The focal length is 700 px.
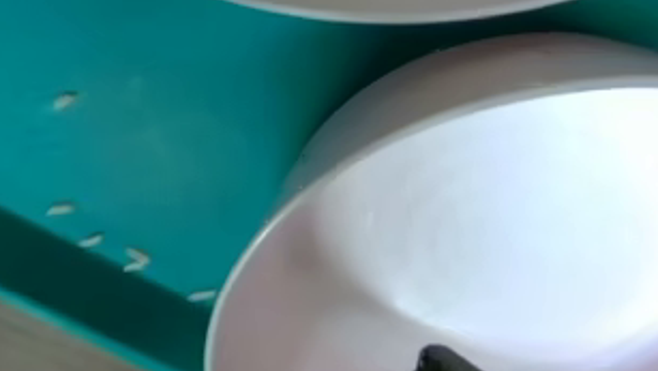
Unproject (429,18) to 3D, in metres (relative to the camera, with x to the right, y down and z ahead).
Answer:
(0.016, -0.027, 0.117)

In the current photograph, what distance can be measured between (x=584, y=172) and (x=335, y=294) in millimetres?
60

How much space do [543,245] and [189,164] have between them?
0.267ft

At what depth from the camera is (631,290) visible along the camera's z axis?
174 mm

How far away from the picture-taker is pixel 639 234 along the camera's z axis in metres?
0.17

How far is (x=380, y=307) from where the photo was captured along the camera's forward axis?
176 mm

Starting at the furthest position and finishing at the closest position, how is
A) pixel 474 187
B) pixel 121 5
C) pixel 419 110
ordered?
pixel 474 187 > pixel 121 5 > pixel 419 110

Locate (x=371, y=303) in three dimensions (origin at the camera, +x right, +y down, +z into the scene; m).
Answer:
(0.009, 0.028, 0.175)

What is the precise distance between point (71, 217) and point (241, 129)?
50mm

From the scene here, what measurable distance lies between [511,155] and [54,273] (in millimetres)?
110

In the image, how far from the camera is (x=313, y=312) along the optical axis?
0.544 feet

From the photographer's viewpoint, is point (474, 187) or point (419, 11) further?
point (474, 187)

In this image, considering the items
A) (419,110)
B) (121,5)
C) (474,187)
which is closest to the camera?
(419,110)

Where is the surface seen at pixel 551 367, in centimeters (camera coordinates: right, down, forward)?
(5.2, 4.3, 18.4)

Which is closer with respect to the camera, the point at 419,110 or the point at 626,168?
the point at 419,110

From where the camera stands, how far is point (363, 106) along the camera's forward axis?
0.14m

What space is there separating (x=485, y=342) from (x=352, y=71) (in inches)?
3.03

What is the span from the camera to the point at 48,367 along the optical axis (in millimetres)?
199

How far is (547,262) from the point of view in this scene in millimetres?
171

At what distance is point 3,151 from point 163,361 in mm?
66

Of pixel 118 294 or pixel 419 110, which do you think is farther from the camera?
pixel 118 294

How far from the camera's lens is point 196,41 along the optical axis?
14.3 centimetres

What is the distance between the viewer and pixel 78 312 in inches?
6.60
